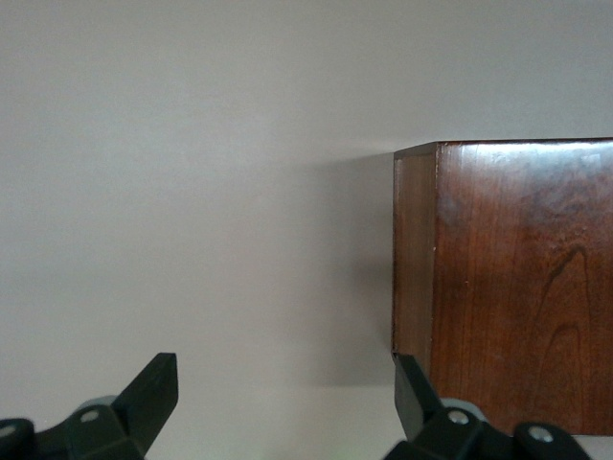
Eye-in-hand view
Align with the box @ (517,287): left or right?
right
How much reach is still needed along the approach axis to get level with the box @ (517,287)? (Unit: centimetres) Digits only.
24.3
